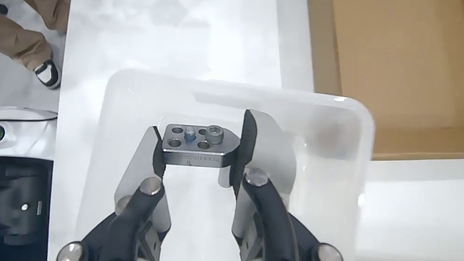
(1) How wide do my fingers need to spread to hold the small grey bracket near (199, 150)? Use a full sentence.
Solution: The span of the small grey bracket near (199, 150) from edge to edge is 2.3 centimetres.
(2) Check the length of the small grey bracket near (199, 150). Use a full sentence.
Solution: Physically, the small grey bracket near (199, 150) is about 3.8 centimetres in length.
